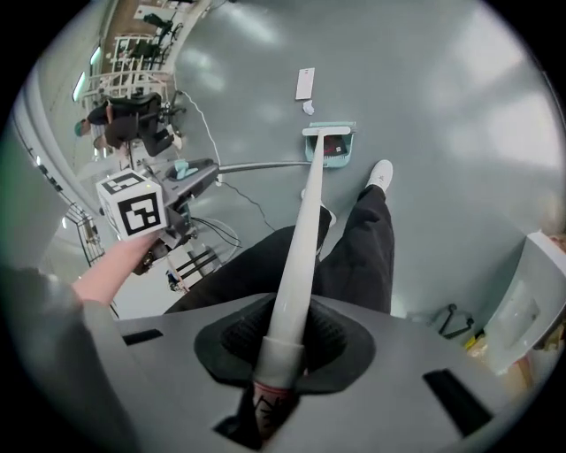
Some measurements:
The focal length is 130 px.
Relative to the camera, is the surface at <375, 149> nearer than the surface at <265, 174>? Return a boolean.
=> True
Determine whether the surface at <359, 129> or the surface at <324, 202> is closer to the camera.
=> The surface at <359, 129>.
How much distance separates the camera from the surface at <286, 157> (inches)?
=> ~32.8 inches.
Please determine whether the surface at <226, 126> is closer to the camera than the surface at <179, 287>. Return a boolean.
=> True
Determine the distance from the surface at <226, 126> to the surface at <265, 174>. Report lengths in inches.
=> ~24.8 inches.
